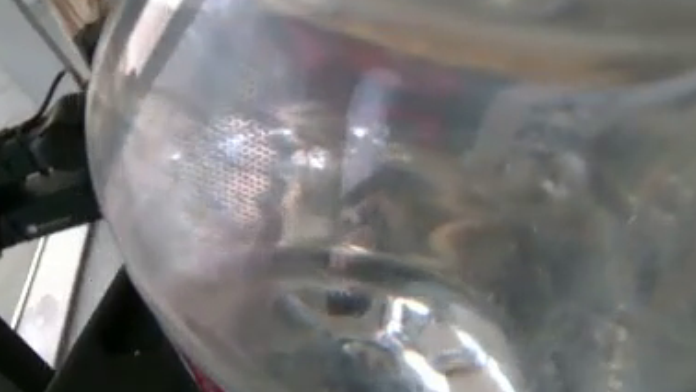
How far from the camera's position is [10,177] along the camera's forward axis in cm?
59.6

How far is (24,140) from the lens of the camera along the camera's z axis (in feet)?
1.914

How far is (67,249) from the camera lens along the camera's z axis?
6.348 ft

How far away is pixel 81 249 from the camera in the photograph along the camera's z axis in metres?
1.919

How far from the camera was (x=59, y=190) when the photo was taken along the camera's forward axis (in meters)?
0.621

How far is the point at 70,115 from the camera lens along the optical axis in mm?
589

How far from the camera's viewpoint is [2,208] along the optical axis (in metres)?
0.609

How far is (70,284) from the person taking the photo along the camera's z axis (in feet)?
5.930
